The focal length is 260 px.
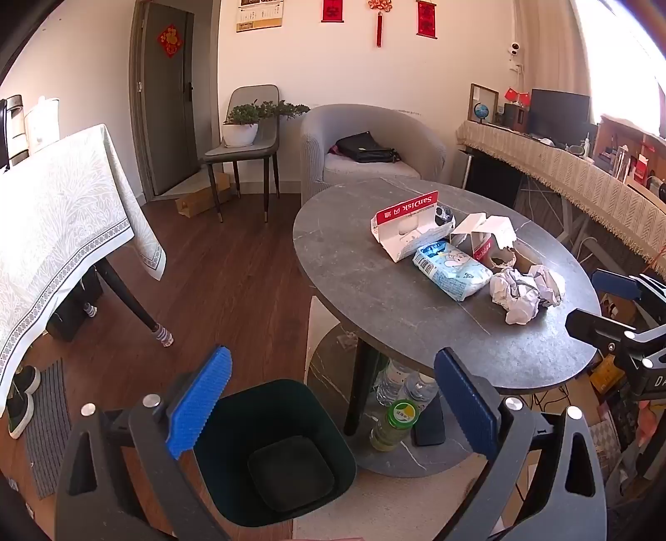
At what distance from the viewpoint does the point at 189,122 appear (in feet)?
6.902

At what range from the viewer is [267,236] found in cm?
131.7

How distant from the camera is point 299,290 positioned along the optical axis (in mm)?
1001

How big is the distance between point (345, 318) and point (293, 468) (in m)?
0.519

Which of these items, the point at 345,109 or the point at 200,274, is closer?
the point at 200,274

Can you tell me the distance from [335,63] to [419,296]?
1734mm

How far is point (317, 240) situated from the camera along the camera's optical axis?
0.293 metres

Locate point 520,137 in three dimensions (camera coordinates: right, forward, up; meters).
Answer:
(0.953, 0.879, 0.700)

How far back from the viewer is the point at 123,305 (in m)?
0.866

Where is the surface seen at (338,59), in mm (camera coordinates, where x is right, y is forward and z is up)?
(48, 1222, 1411)

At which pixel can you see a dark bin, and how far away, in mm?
[275, 454], 510 mm

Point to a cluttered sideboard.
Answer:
(583,175)

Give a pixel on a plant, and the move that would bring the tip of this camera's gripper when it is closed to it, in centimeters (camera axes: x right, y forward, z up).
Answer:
[246, 137], offset (-49.2, 114.7, 83.8)

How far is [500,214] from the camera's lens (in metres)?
0.416

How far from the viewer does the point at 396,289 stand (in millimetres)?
231

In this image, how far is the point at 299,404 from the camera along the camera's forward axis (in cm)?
43.5

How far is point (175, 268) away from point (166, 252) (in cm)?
20.2

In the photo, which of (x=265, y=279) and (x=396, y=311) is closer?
(x=396, y=311)

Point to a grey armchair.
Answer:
(418,141)

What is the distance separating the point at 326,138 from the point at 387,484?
1.496 meters

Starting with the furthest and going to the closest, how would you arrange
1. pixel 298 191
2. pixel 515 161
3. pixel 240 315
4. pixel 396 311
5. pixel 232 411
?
pixel 298 191
pixel 515 161
pixel 240 315
pixel 232 411
pixel 396 311

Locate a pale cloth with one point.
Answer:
(54, 221)
